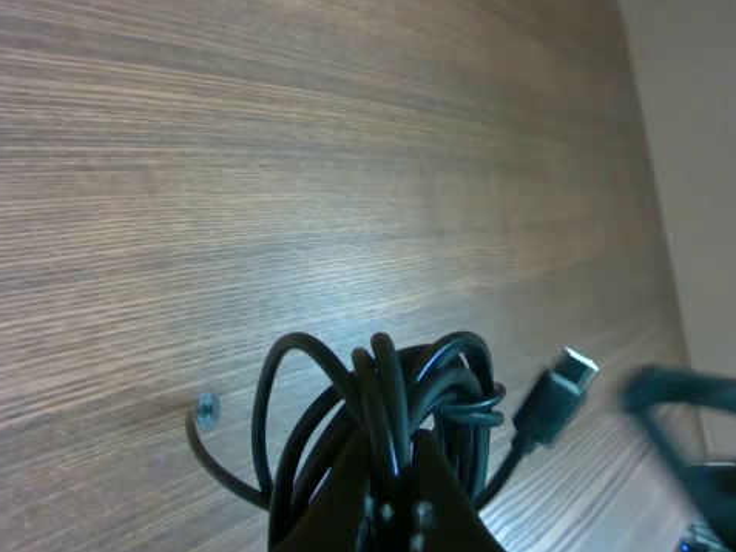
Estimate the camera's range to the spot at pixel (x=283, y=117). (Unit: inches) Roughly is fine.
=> 12 inches
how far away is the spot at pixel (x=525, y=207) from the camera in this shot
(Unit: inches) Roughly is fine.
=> 19 inches
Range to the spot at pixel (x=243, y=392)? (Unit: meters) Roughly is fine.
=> 0.26 meters
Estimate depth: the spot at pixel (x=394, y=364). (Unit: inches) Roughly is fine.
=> 4 inches
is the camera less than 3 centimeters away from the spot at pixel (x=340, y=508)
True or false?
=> false
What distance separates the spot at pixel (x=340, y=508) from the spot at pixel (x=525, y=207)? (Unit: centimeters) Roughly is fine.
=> 46 centimeters
